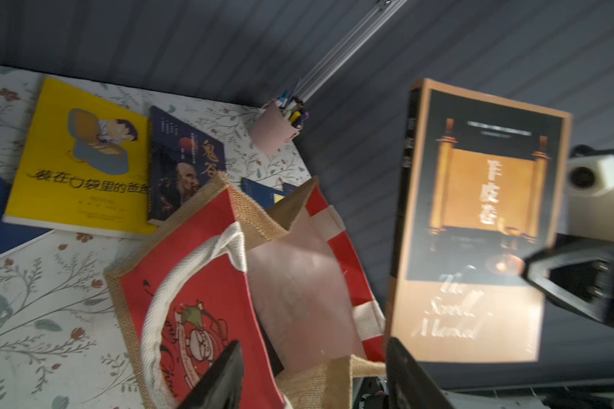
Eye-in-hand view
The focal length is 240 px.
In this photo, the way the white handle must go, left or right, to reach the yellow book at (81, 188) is left.
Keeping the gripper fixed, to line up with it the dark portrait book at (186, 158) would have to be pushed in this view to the right.
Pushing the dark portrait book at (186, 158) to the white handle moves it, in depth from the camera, closer
